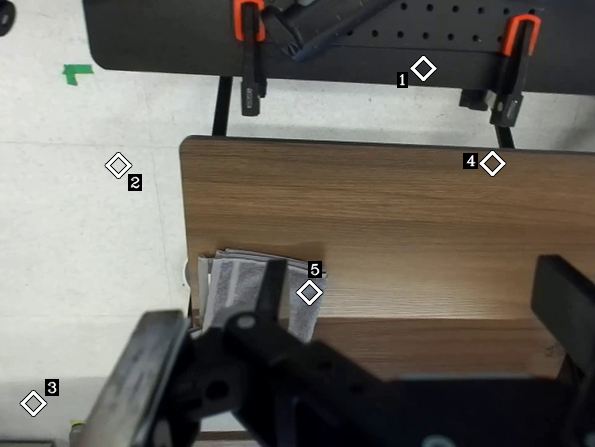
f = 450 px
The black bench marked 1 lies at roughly 52 centimeters from the camera.
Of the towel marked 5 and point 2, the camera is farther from point 2.
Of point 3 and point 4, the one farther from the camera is point 3.
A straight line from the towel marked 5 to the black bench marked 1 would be 34 centimeters long.
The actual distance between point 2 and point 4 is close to 113 centimeters.
